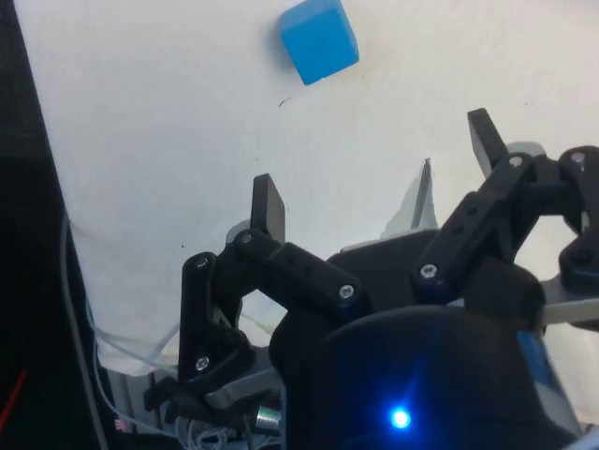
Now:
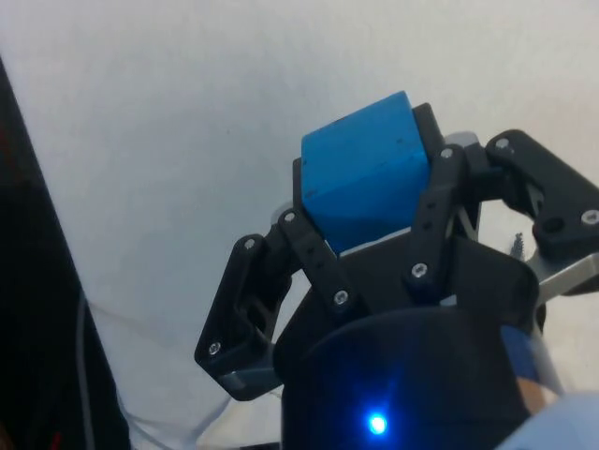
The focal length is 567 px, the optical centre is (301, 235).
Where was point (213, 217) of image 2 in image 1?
[183, 141]
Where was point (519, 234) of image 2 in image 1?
[427, 160]
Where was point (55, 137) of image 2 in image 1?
[52, 66]
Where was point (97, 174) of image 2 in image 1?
[86, 101]
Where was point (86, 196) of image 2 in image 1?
[75, 120]
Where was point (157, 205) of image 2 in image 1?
[135, 130]
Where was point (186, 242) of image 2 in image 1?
[159, 164]
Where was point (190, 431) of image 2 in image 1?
[155, 346]
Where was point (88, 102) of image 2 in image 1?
[82, 37]
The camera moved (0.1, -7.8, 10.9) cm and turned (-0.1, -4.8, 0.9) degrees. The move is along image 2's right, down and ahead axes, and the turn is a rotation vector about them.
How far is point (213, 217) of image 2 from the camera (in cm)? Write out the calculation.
In image 1: (183, 141)
Lens distortion: small
Corrected for the turn = (183, 141) rotated by (0.1, 4.8, -0.9) degrees = (230, 143)
Shift in y = 143 - 217 = -74 px
Pixels from centre = 143 - 235 = -92 px
Depth = (focal length * move down - pixels from centre * move ahead) / shift = (567 * (-7.8) - (-92) * 10.9) / (-74) = (-4422.6 - (-1002.8)) / (-74) = -3419.8 / (-74) = 46.2 cm
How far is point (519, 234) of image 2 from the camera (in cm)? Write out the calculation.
In image 1: (427, 160)
Lens distortion: small
Corrected for the turn = (427, 160) rotated by (0.1, 4.8, -0.9) degrees = (477, 155)
Shift in y = 155 - 234 = -79 px
Pixels from centre = 155 - 235 = -80 px
Depth = (focal length * move down - pixels from centre * move ahead) / shift = (567 * (-7.8) - (-80) * 10.9) / (-79) = (-4422.6 - (-872)) / (-79) = -3550.6 / (-79) = 44.9 cm
